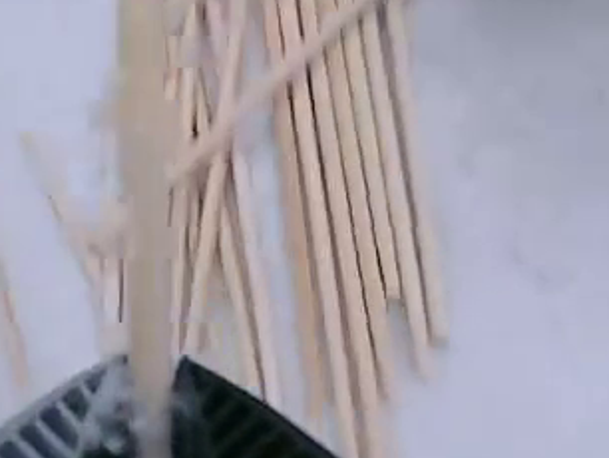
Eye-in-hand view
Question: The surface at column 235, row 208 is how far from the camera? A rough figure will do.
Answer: 267 millimeters

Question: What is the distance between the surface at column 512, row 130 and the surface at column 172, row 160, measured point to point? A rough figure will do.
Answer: 96 millimeters

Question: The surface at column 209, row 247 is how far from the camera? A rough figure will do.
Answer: 269 millimeters

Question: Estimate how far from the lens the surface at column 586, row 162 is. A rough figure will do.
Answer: 254 millimeters

